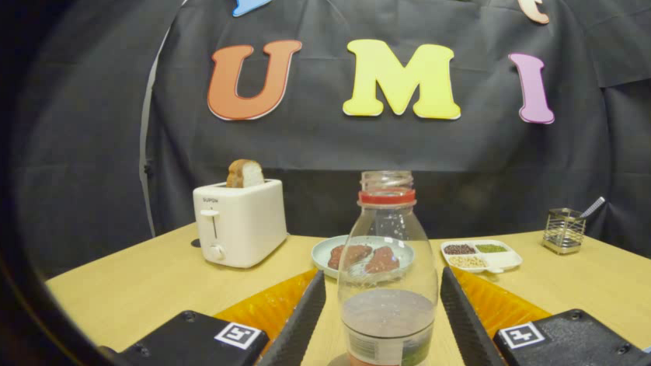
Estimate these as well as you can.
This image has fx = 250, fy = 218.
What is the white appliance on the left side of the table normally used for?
Toasting bread
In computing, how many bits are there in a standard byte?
Eight
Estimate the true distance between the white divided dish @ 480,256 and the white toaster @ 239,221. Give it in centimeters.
The white toaster @ 239,221 lies at a distance from the white divided dish @ 480,256 of about 43.7 cm.
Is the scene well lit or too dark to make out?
The scene is well lit, and the objects on the table are easy to make out.
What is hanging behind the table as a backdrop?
Dark cloth
